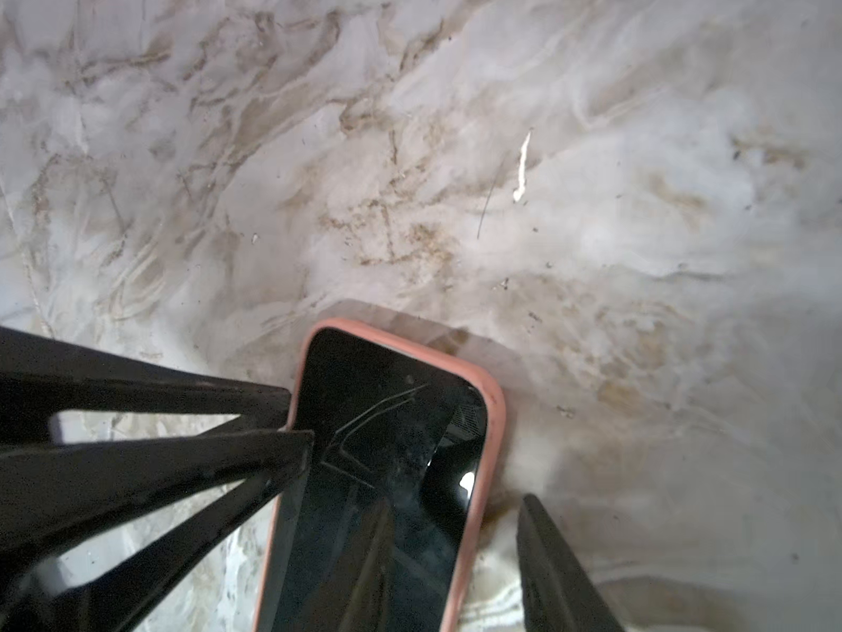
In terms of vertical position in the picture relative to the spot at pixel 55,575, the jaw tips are further up.
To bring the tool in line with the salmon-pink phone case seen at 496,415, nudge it right.
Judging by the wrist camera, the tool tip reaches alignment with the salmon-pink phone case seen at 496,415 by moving up.
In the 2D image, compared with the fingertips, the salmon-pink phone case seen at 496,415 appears higher.
